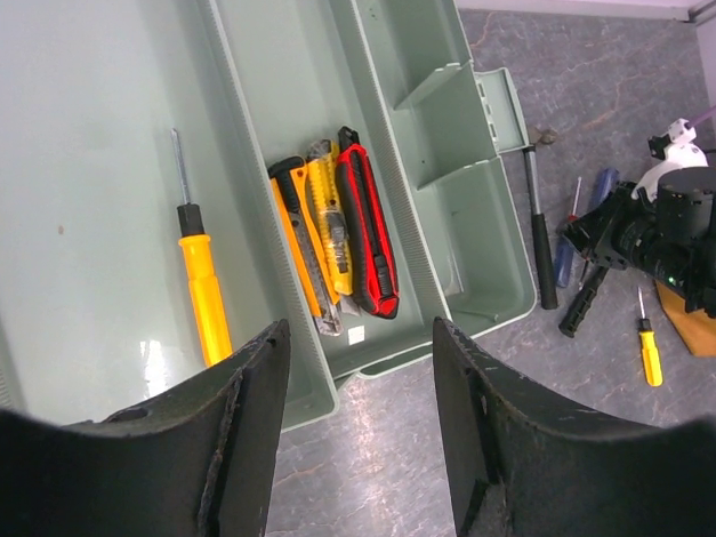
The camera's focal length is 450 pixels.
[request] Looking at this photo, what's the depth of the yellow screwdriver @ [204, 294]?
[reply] approx. 26.1 cm
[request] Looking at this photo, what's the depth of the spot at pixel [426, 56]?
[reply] approx. 50.2 cm
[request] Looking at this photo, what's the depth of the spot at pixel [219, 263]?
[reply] approx. 28.2 cm
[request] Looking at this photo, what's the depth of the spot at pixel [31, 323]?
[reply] approx. 24.8 cm
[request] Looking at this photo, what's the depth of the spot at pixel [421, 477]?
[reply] approx. 52.2 cm
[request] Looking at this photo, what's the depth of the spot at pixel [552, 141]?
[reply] approx. 60.4 cm
